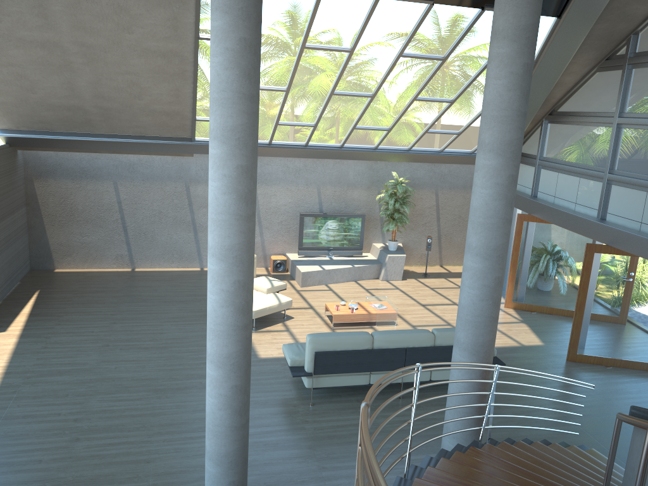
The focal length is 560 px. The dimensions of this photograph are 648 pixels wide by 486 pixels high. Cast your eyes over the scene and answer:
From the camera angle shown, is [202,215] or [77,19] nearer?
[77,19]

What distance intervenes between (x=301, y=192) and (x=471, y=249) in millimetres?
8410

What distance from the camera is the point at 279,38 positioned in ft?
26.6

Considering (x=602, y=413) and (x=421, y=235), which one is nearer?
(x=602, y=413)

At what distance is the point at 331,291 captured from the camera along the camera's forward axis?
39.2ft

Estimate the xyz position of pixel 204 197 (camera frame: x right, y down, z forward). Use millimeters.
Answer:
(-2698, -1038, 12691)

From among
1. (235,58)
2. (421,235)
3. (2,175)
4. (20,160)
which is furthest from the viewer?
(421,235)

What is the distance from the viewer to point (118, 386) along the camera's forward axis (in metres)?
7.47

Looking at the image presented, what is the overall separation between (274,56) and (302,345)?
14.2 ft

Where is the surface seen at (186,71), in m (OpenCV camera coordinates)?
(-2.18, -2.71, 8.88)

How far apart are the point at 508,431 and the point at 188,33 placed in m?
6.83

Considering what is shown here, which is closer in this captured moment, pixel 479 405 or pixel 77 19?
pixel 479 405

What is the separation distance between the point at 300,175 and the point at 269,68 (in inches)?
175

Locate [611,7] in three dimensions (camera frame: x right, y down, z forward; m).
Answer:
(4.06, -3.32, 7.93)

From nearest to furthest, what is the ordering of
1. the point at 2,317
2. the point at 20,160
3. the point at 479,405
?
the point at 479,405, the point at 2,317, the point at 20,160

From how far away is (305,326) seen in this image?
32.6 feet

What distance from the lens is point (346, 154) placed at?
12108 mm

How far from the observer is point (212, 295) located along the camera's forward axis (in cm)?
455

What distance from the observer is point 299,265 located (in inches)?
492

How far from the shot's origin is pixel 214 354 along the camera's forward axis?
4651 mm

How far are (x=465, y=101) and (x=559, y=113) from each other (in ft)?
6.27

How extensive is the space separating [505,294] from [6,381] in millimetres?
8962

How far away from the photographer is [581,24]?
8.07 meters
